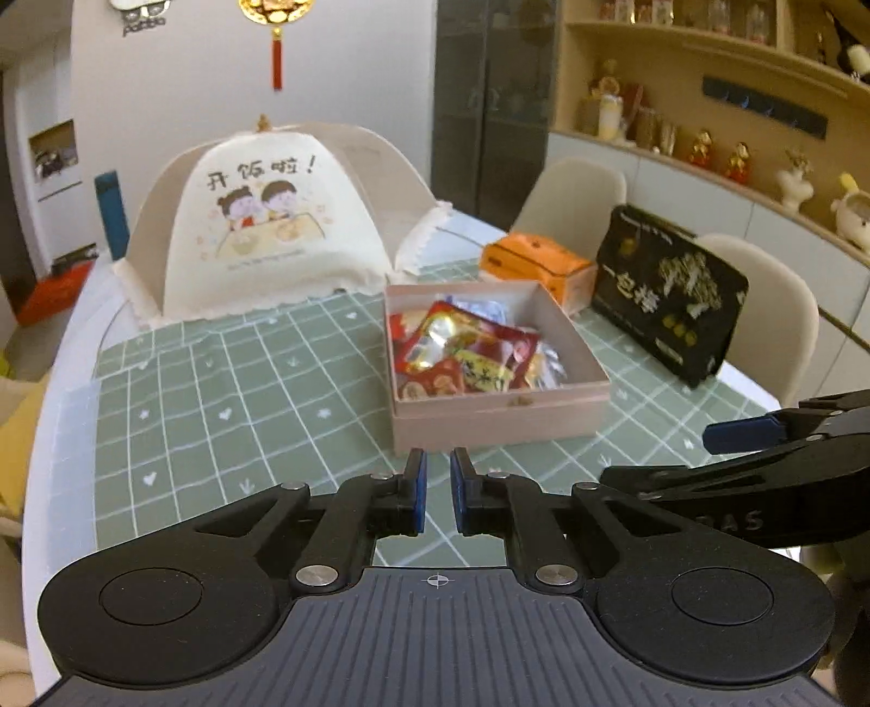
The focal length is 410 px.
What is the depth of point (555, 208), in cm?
130.8
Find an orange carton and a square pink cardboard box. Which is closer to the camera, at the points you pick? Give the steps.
Orange carton: at (535, 266), depth ≈ 53.3 cm
Square pink cardboard box: at (497, 413), depth ≈ 33.6 cm
Comparison: 33.6 < 53.3
Answer: square pink cardboard box
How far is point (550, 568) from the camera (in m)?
0.062
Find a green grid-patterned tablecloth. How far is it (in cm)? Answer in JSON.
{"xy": [218, 413], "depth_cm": 37.9}
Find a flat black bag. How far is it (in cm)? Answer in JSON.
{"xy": [668, 293], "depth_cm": 45.7}
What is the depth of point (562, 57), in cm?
116.0
